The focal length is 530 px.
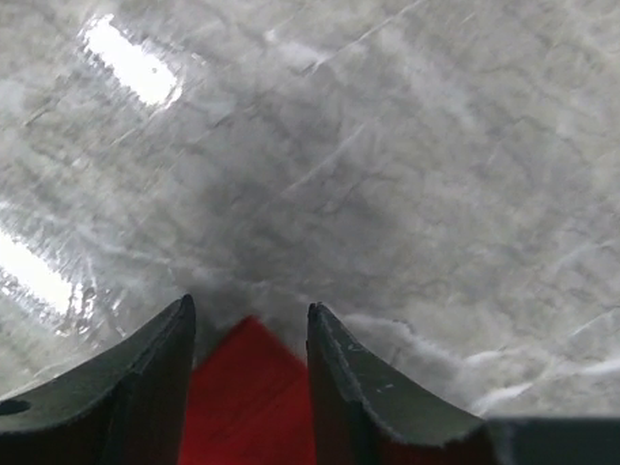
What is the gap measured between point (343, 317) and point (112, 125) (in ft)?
0.280

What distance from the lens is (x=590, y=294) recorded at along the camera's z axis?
0.173m

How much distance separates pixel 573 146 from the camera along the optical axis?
16.2 centimetres

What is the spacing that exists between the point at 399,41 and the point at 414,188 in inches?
1.59

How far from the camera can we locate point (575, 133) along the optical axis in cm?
16.2

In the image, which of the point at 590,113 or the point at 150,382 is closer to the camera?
the point at 150,382

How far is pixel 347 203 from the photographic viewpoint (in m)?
0.154

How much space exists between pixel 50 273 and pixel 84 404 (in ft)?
0.264

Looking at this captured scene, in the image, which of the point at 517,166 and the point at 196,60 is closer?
the point at 196,60

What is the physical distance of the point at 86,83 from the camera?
0.136m

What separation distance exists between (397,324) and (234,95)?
0.270 feet

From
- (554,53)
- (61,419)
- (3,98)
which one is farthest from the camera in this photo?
(554,53)

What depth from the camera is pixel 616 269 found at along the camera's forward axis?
0.567 feet

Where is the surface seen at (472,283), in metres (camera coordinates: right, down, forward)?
(0.049, 0.016, 0.165)

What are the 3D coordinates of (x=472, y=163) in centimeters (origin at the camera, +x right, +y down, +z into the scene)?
(4.7, -2.0, 15.8)

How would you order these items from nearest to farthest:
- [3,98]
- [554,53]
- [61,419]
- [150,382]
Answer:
[61,419]
[150,382]
[3,98]
[554,53]

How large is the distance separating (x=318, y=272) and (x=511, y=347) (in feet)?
0.223

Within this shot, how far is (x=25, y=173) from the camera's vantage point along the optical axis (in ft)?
0.451

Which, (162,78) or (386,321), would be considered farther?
(386,321)

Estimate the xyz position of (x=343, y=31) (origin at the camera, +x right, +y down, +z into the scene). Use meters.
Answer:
(0.009, -0.054, 0.145)

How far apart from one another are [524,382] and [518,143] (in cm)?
7.6

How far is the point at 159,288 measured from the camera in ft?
0.490

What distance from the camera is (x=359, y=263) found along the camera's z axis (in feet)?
0.517
